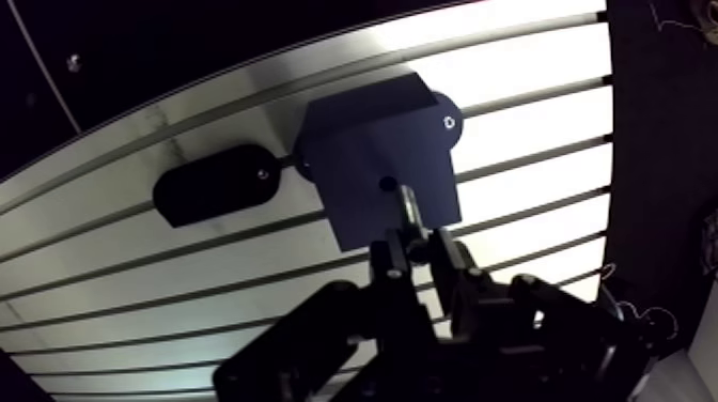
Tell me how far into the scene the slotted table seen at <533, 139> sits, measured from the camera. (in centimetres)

Depth: 28.0 centimetres.

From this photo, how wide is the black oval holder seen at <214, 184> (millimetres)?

The black oval holder seen at <214, 184>: about 45 millimetres.

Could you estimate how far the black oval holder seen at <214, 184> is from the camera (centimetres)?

The black oval holder seen at <214, 184> sits about 28.4 centimetres away.

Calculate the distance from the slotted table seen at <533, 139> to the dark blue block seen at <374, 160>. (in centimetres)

That's roughly 14.5 centimetres.

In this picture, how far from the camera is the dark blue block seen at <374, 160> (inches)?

Roughly 8.4 inches from the viewpoint.

